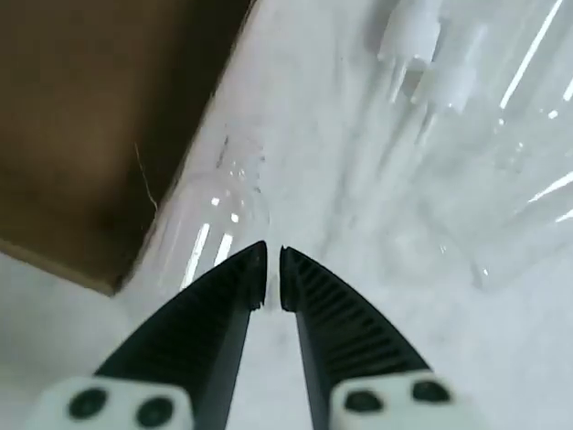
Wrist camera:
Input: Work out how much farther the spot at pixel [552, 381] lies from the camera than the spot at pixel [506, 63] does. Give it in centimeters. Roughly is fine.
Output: 4
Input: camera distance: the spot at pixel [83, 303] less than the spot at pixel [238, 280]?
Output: no
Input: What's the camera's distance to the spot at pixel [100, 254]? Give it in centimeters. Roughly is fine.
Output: 19
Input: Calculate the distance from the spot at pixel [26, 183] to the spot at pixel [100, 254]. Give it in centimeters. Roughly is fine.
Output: 5
